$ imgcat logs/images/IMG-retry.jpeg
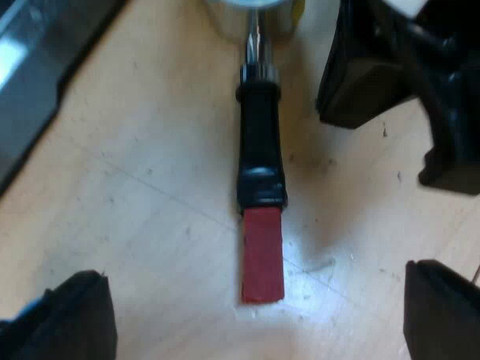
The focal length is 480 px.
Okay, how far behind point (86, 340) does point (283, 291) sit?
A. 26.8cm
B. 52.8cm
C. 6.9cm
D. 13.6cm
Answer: D
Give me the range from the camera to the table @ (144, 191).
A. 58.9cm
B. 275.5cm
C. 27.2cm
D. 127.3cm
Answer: C
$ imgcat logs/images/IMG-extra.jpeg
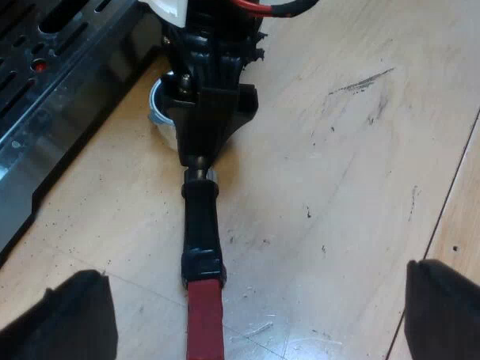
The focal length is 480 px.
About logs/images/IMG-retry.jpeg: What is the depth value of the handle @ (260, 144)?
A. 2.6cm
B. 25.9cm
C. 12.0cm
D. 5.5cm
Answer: B
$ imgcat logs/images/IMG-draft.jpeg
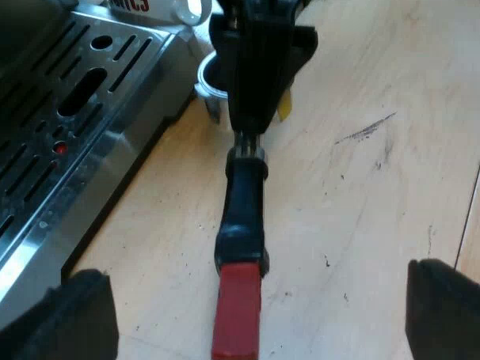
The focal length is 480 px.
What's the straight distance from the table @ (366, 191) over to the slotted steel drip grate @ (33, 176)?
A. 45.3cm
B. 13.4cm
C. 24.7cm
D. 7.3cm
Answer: C
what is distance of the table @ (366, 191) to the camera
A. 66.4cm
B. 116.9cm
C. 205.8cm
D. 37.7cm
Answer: D
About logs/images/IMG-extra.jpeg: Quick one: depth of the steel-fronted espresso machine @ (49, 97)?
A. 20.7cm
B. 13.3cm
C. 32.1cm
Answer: C
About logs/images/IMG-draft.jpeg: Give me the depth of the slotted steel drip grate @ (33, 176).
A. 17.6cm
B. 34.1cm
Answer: B
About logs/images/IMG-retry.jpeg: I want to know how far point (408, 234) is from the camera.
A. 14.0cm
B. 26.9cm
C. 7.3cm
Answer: B
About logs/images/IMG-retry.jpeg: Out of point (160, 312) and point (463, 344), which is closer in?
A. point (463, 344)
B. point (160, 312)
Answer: A
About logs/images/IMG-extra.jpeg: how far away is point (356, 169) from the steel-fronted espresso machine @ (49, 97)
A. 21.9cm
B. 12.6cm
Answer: A
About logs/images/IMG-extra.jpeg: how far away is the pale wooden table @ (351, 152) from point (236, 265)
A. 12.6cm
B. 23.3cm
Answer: A
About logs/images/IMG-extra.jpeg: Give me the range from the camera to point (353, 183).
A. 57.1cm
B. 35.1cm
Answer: B
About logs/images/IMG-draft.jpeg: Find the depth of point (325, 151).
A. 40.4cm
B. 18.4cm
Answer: A
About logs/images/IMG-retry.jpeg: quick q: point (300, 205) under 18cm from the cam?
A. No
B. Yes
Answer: A
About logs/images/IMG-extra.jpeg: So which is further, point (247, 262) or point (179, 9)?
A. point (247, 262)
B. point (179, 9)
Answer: A
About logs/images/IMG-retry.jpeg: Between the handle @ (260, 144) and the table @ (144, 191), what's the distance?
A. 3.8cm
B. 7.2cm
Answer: B
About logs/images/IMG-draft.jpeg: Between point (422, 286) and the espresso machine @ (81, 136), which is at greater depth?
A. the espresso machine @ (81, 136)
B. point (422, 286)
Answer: A
